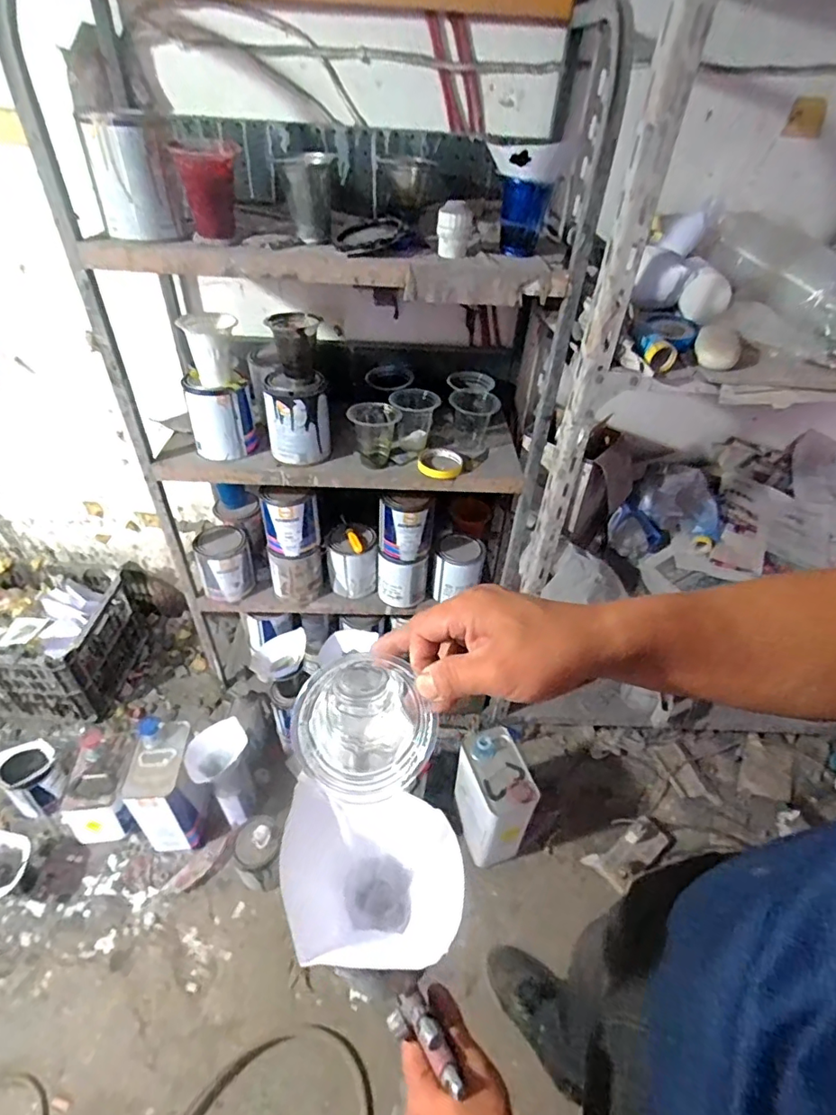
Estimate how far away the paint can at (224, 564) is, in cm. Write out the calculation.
Edge pixels: (226, 525), (226, 603)
Actual size ≈ 16.3 cm
Size in pixels = 603 - 525 = 78 px
Focal length ≈ 530 px
Depth = focal length * actual size / size in pixels = 530 * 16.3 / 78 = 110.8 cm
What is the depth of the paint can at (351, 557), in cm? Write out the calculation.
Edge pixels: (351, 524), (351, 599)
Actual size ≈ 16.3 cm
Size in pixels = 599 - 524 = 75 px
Depth = focal length * actual size / size in pixels = 530 * 16.3 / 75 = 115.2 cm
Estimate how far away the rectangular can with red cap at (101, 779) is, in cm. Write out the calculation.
Edge pixels: (93, 727), (96, 844)
Actual size ≈ 26.2 cm
Size in pixels = sqrt((96 - 93)^2 + (844 - 727)^2) = 117 px
Depth = focal length * actual size / size in pixels = 530 * 26.2 / 117 = 118.7 cm
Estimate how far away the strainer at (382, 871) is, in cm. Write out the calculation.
Edge pixels: (301, 773), (301, 968)
Actual size ≈ 12.9 cm
Size in pixels = 968 - 773 = 195 px
Depth = focal length * actual size / size in pixels = 530 * 12.9 / 195 = 35.1 cm
